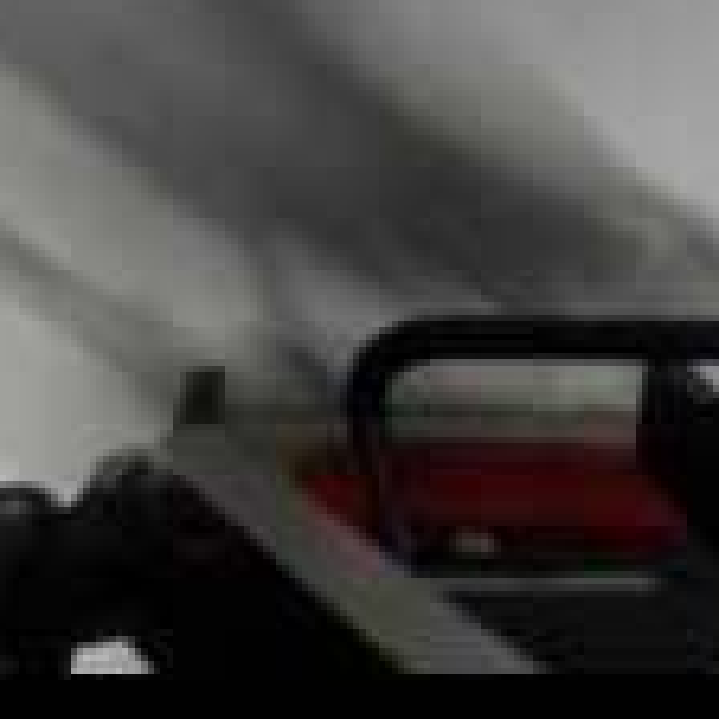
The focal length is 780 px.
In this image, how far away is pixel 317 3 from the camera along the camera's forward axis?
5.76 inches

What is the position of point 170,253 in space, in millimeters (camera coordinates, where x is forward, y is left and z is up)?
(172, 43, 24)

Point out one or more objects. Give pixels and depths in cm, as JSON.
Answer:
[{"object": "drawer", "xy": [523, 497], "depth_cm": 19.3}]

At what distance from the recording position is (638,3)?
153 mm

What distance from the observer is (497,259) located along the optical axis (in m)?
0.181

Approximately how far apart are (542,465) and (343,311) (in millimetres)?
64

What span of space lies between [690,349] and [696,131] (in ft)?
0.181

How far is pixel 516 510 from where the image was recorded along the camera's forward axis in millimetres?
190

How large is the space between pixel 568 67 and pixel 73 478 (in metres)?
0.157

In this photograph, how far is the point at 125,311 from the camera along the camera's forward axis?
7.06 inches

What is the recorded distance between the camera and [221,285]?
178 millimetres

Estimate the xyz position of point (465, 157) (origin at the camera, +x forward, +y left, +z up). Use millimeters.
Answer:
(167, -23, 44)

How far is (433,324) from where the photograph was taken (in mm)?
140

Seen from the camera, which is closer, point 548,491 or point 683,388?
point 683,388

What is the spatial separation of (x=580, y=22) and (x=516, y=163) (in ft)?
0.101

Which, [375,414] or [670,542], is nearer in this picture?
[375,414]

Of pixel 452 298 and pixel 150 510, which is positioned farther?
pixel 452 298

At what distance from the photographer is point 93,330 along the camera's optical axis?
181 millimetres
